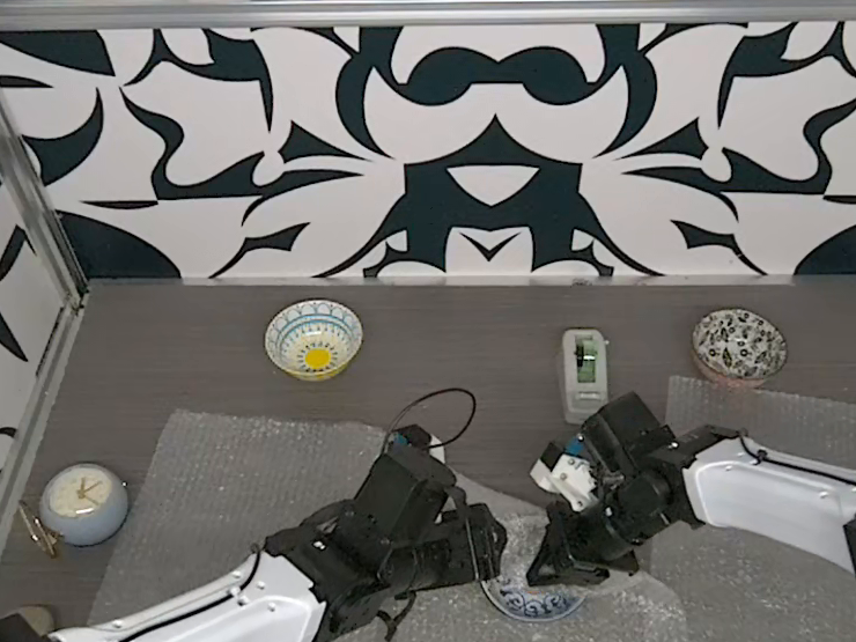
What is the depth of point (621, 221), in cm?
119.8
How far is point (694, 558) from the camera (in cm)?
95.5
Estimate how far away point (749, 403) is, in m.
1.088
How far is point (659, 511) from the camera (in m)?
0.736
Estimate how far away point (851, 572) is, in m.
0.534
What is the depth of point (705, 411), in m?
1.082
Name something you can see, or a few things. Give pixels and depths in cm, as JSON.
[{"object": "yellow centre patterned bowl", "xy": [308, 339], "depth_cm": 114.3}]
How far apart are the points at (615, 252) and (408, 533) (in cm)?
69.1
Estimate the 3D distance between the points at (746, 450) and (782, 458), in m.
0.034
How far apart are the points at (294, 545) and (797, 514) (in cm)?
35.0
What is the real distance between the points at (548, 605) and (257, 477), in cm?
36.6
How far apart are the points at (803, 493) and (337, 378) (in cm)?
63.4
